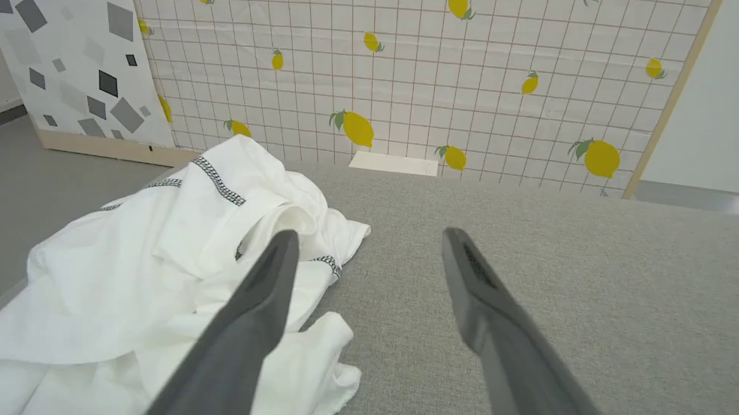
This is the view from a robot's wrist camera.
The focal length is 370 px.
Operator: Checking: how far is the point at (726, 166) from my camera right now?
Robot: 39.2 inches
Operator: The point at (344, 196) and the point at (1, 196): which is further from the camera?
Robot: The point at (1, 196)
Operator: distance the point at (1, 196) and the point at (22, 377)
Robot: 49.2 inches
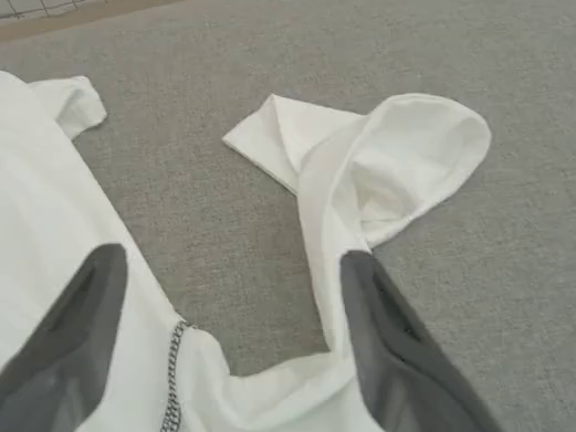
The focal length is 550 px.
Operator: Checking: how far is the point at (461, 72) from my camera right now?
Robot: 12.6 inches
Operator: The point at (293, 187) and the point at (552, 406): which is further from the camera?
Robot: The point at (293, 187)
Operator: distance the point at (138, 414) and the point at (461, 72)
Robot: 9.7 inches
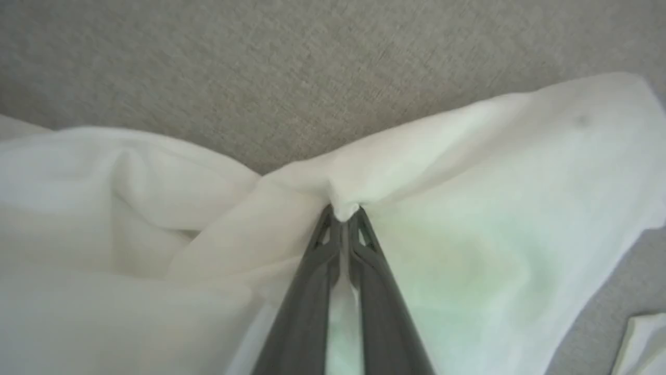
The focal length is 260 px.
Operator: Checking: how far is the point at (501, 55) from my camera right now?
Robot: 4.3 inches
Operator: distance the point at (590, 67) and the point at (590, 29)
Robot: 0.7 inches
